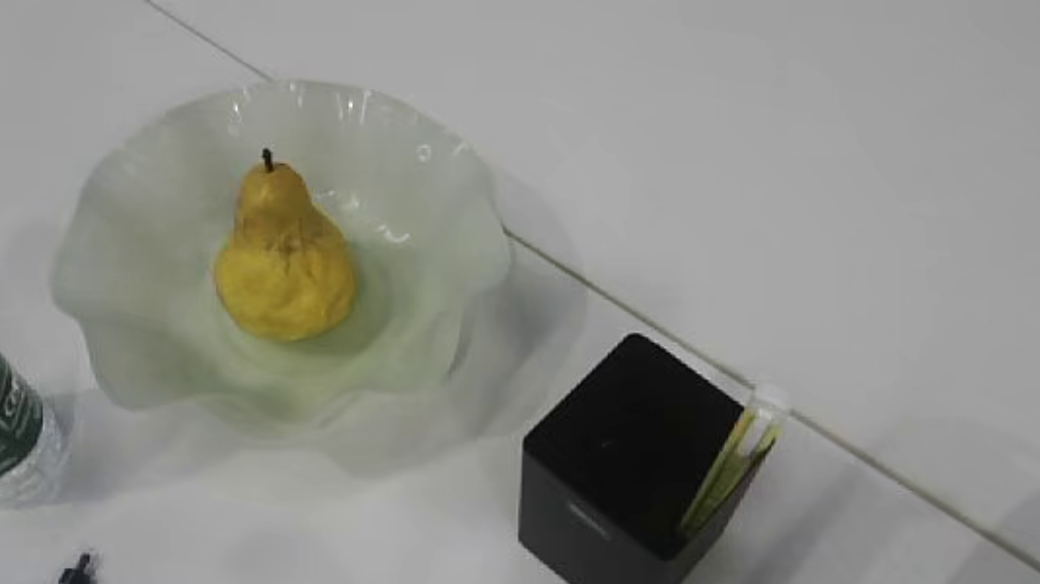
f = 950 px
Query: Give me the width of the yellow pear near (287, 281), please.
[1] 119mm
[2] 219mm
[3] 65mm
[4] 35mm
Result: [3] 65mm
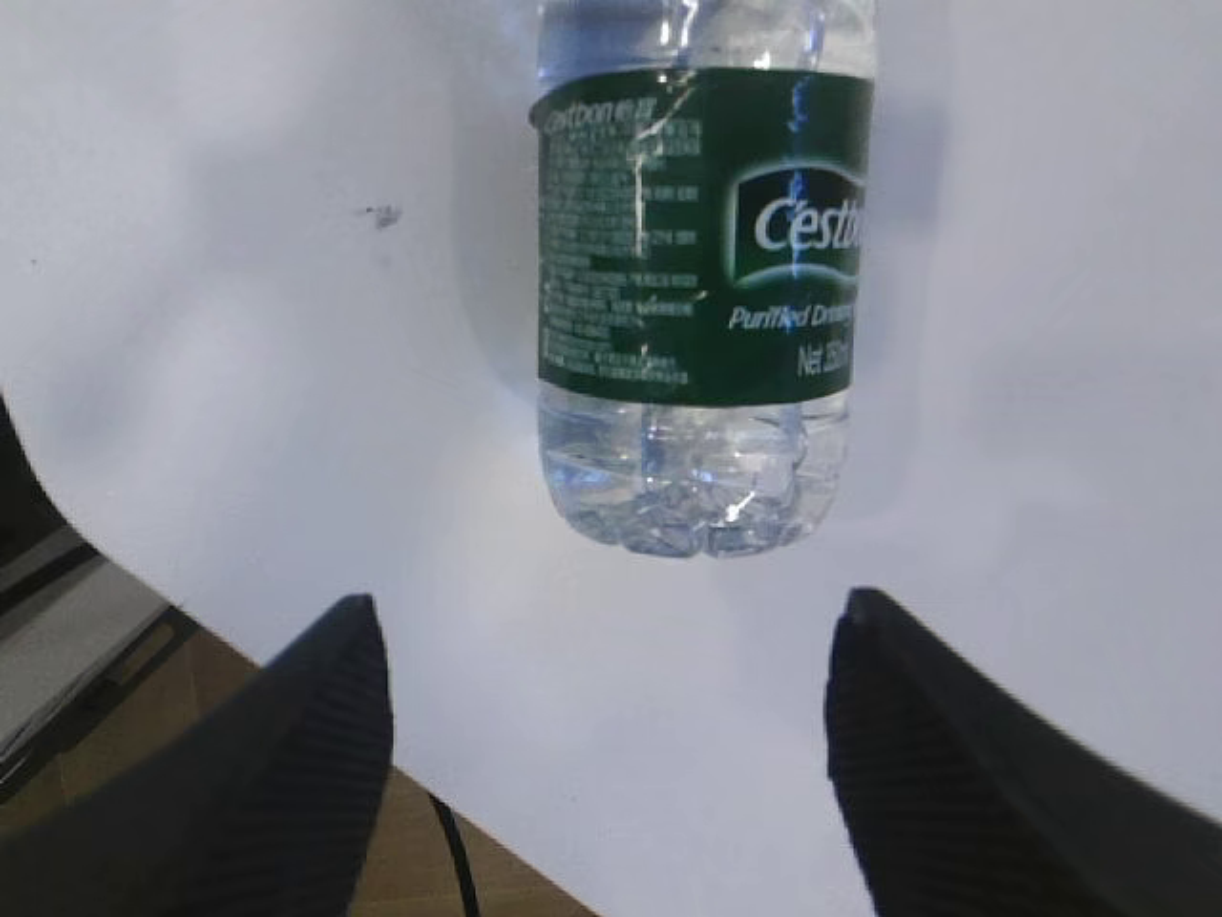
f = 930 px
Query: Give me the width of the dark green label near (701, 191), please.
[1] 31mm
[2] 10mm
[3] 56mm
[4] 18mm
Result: [3] 56mm
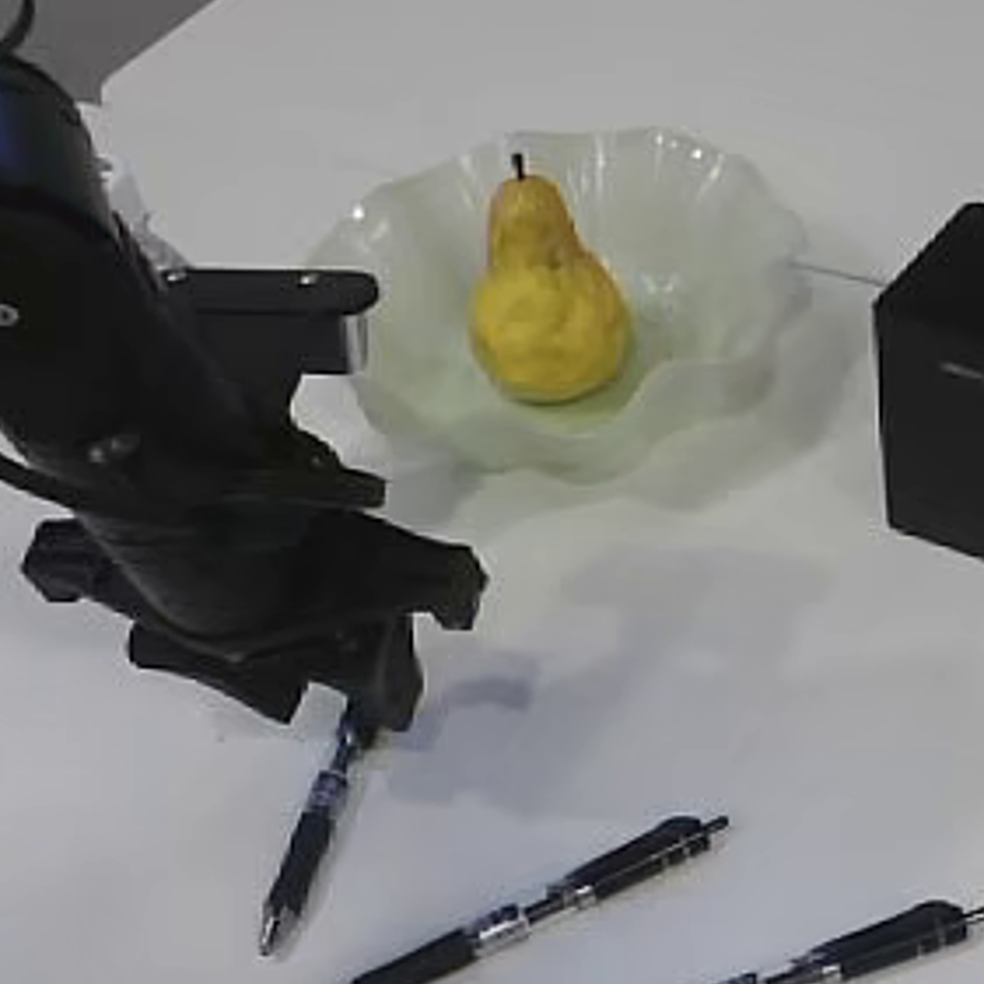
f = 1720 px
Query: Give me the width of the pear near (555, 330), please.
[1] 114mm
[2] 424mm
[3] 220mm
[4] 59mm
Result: [4] 59mm
